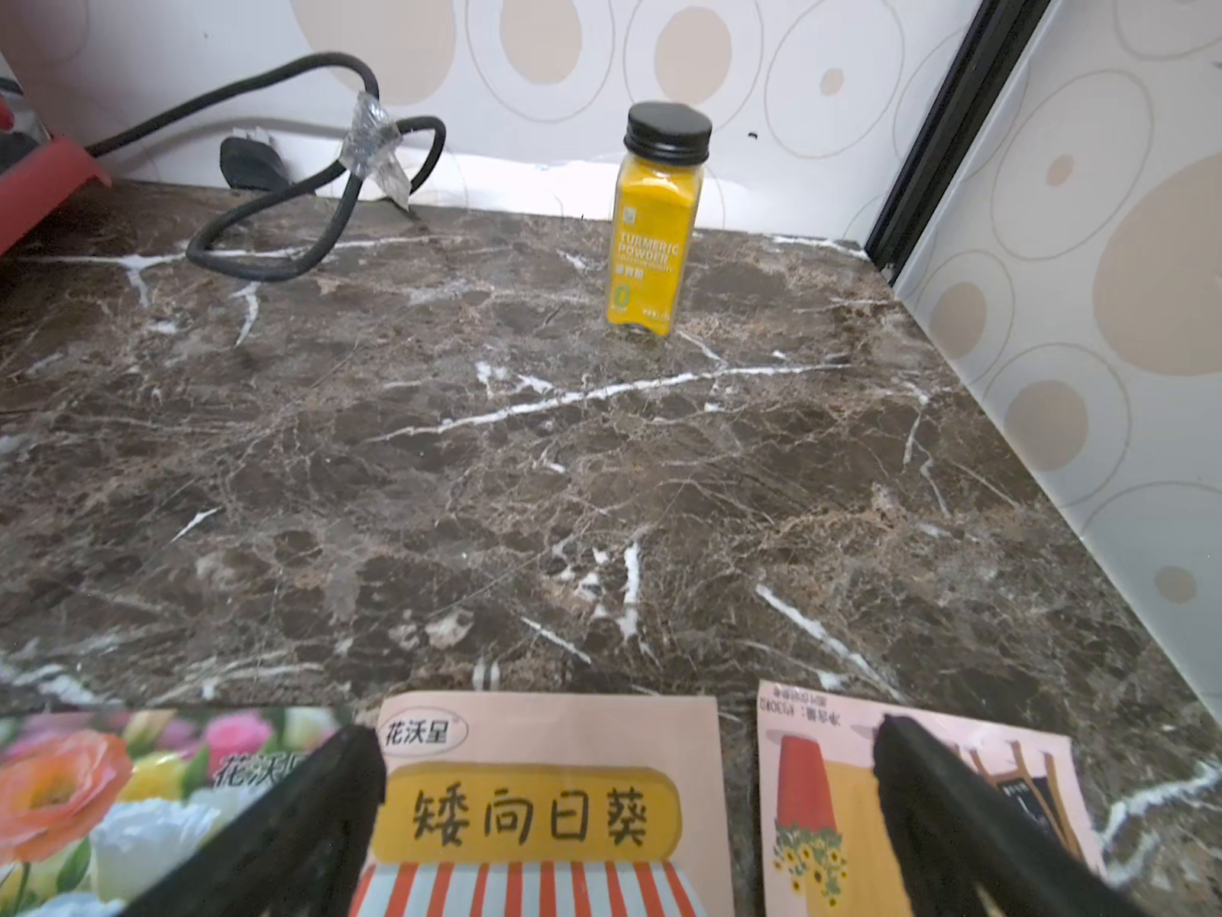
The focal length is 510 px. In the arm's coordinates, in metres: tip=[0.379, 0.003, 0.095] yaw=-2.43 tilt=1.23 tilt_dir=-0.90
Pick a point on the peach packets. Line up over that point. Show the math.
Peach packets: pixel (546, 793)
Where the gripper would land: (594, 836)
Offset right in the picture ≈ -0.016 m
Offset up in the picture ≈ 0.009 m
Picture right, in the arm's axes = (cos(yaw), sin(yaw)) = (cos(-2.43), sin(-2.43)) = (-0.757, -0.653)
Picture up, in the arm's axes = (-sin(yaw), cos(yaw)) = (0.653, -0.757)
Move = offset right × picture right + offset up × picture up = -0.016 × (-0.757, -0.653) + 0.009 × (0.653, -0.757) = (0.018, 0.004) m
Goal = tip + move = (0.379, 0.003) + (0.018, 0.004) = (0.397, 0.007) m
Length of the move = √(0.018² + 0.004²) = 0.018 m
Already lined up (within 0.02 m)? 0.018 < 0.02, so yes
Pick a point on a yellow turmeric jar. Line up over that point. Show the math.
Yellow turmeric jar: pixel (654, 229)
Where the gripper would land: (594, 836)
Offset right in the picture ≈ 0.014 m
Offset up in the picture ≈ 0.234 m
Picture right, in the arm's axes = (cos(yaw), sin(yaw)) = (cos(-2.43), sin(-2.43)) = (-0.757, -0.653)
Picture up, in the arm's axes = (-sin(yaw), cos(yaw)) = (0.653, -0.757)
Move = offset right × picture right + offset up × picture up = 0.014 × (-0.757, -0.653) + 0.234 × (0.653, -0.757) = (0.142, -0.186) m
Goal = tip + move = (0.379, 0.003) + (0.142, -0.186) = (0.521, -0.183) m
Length of the move = √(0.142² + (-0.186)²) = 0.234 m
Already lined up (within 0.02 m)? 0.234 ≥ 0.02, so no
